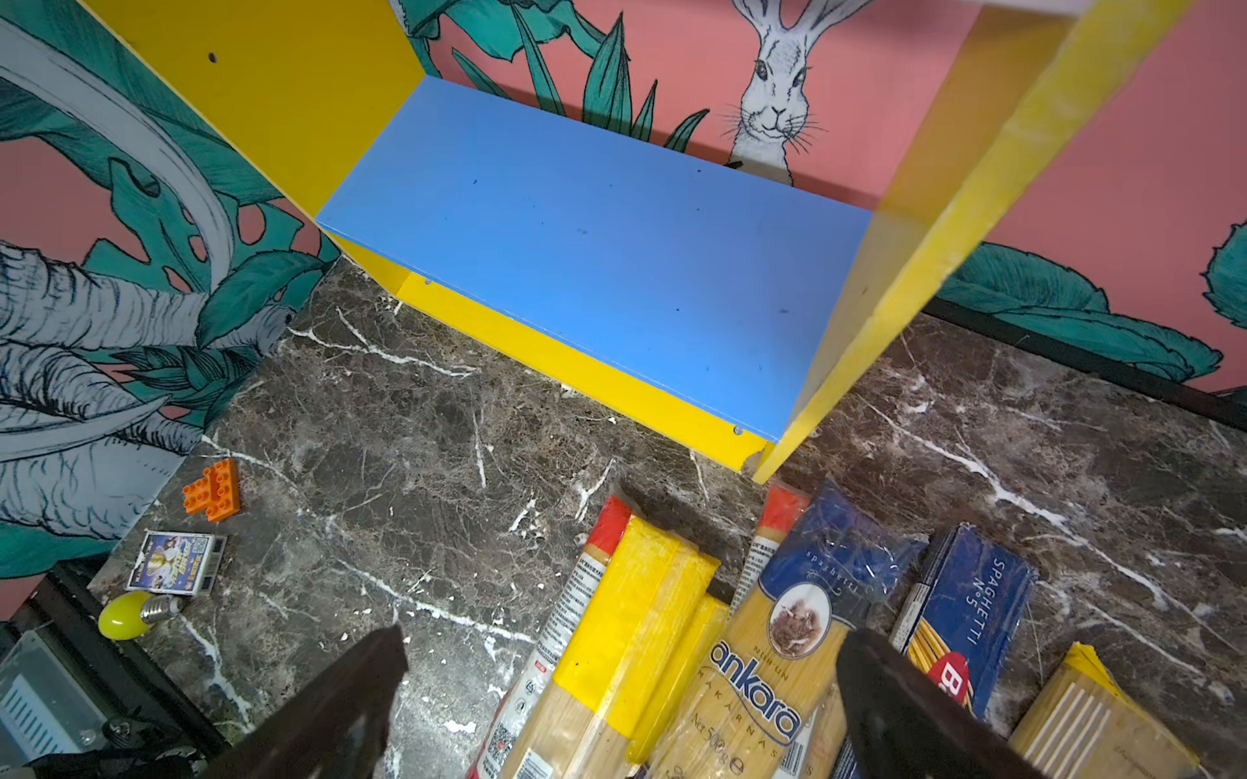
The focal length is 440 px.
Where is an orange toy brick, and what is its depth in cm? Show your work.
Position in the image: (219, 486)
Edges: (208, 467), (216, 522)
Span in the image = sqrt((216 - 208)^2 + (522 - 467)^2) = 56 px
True span ≈ 6.2 cm
Distance from the camera = focal length * true span / span in the image = 440 * 6.2 / 56 = 48.7 cm
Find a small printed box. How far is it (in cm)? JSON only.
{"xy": [176, 563], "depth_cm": 48.4}
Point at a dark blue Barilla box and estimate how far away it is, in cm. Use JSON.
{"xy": [966, 608], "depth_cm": 34.8}
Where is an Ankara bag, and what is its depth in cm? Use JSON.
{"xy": [777, 660], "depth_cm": 32.5}
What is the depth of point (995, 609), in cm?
35.0
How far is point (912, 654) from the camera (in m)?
0.35
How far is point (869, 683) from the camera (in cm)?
7.8
